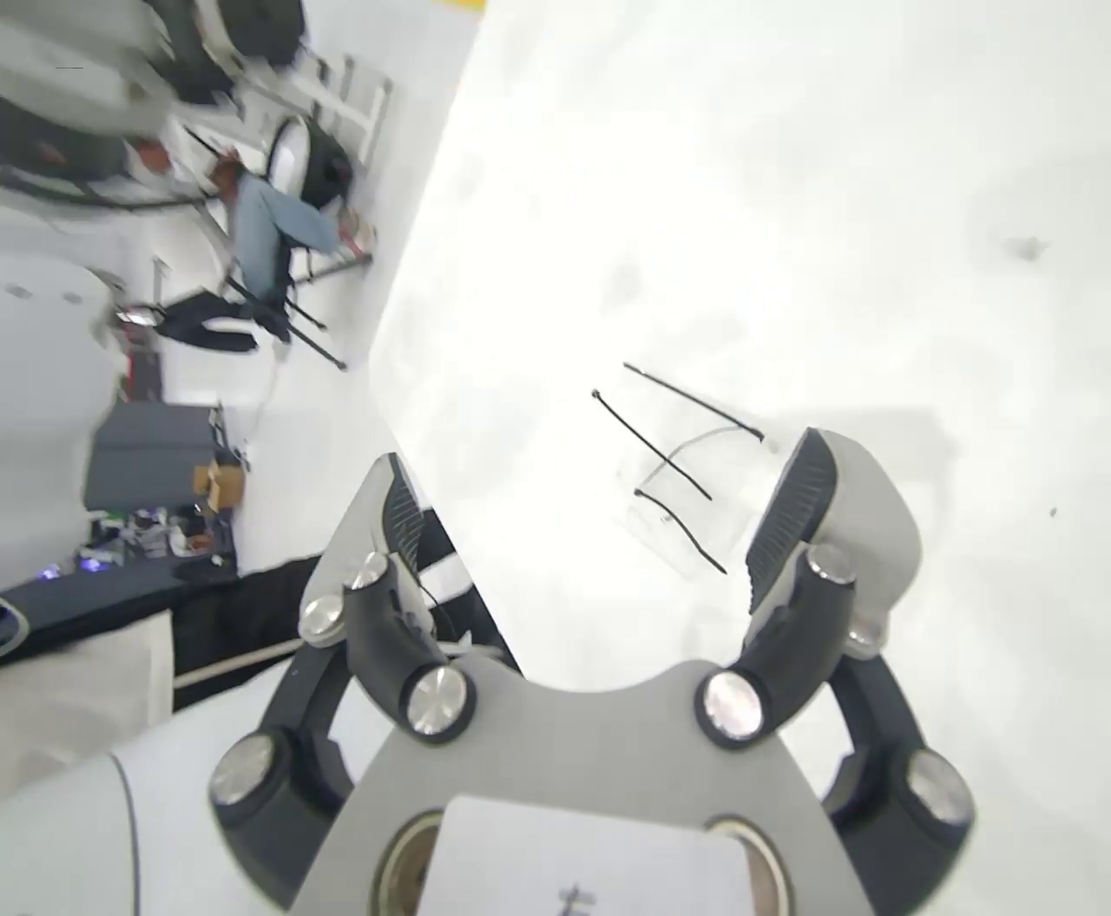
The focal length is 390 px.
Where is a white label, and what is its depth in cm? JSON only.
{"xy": [503, 857], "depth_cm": 4.3}
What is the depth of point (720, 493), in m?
0.229
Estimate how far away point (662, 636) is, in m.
0.251
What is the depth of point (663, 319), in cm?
25.9
